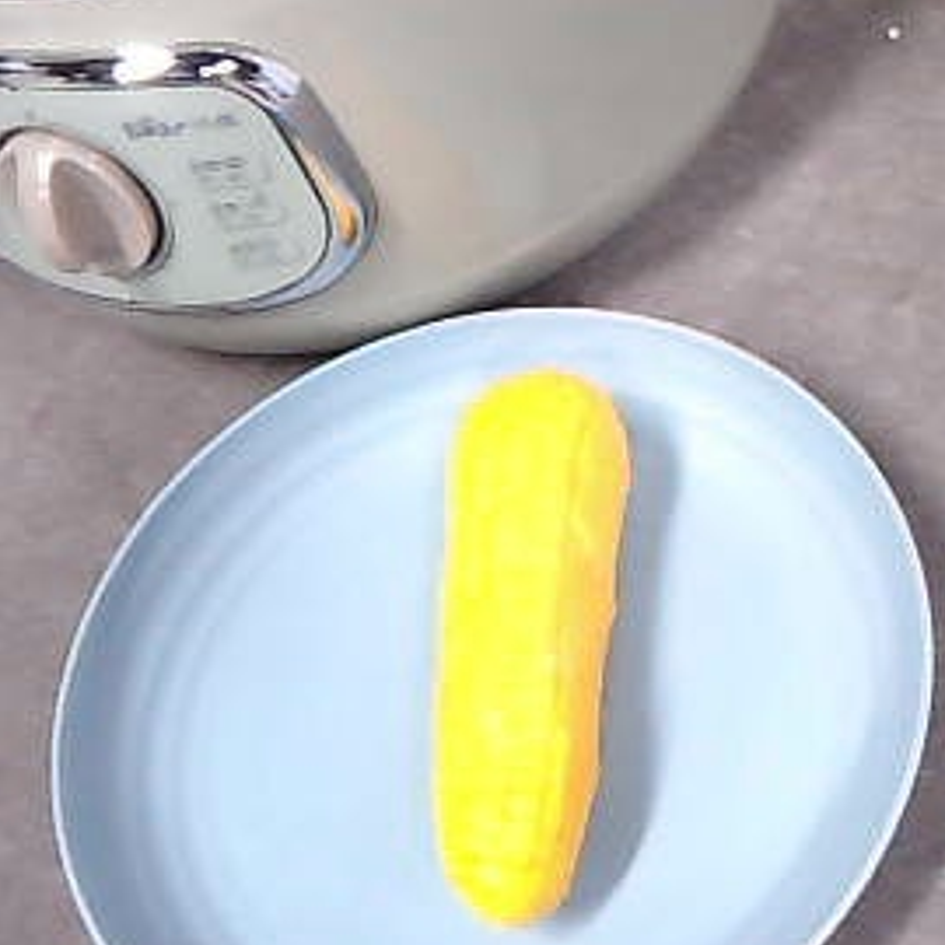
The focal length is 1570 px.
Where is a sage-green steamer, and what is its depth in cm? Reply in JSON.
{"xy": [537, 61], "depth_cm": 35.5}
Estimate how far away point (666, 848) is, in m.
0.34
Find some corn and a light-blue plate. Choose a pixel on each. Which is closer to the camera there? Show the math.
Corn: pixel (537, 638), depth ~ 33.9 cm
Light-blue plate: pixel (225, 726), depth ~ 38.6 cm
Comparison: 33.9 < 38.6
Closer to the camera: corn
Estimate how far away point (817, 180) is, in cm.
42.8
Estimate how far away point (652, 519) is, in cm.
38.2
